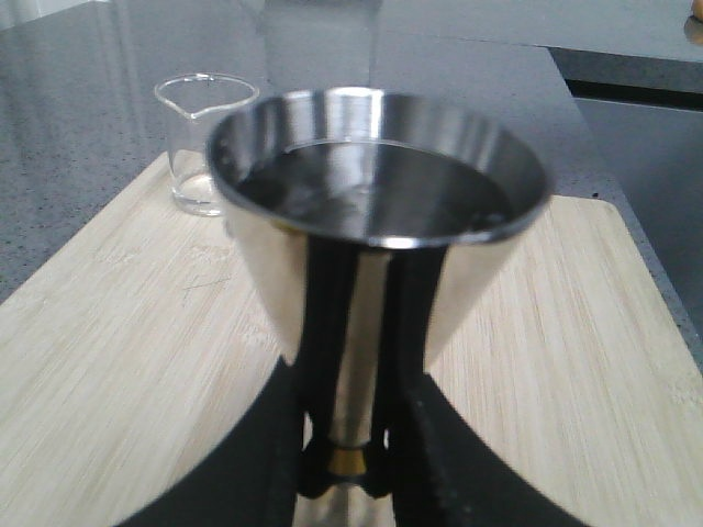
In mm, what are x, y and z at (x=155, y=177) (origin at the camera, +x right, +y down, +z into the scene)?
(-112, -37, 311)

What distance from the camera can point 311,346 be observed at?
3.14 inches

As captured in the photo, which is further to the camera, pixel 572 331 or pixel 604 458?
pixel 572 331

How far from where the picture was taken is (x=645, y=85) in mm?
705

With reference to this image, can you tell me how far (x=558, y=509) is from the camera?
6.5cm

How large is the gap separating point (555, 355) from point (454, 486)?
0.534 feet

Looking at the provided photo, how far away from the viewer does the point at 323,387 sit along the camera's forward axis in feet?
0.28

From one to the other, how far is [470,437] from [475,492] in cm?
1.3

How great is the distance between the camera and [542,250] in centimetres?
27.7

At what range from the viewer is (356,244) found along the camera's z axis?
0.06m

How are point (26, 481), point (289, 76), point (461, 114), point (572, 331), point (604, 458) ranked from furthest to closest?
point (289, 76) > point (572, 331) > point (604, 458) > point (26, 481) > point (461, 114)

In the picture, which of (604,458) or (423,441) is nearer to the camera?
(423,441)

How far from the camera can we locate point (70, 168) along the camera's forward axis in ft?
1.16

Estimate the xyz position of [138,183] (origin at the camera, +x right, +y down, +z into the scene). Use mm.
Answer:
(-119, -32, 303)

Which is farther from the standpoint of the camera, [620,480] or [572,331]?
[572,331]

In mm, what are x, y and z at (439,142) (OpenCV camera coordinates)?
(17, -19, 104)

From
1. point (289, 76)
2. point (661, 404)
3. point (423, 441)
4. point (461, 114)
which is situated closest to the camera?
point (423, 441)

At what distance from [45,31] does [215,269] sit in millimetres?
516

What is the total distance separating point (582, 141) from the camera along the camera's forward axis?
0.45 metres

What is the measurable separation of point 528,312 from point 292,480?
0.606 ft

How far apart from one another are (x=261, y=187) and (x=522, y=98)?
491mm

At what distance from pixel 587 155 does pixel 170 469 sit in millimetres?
379

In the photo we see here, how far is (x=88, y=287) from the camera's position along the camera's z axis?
22.9 centimetres
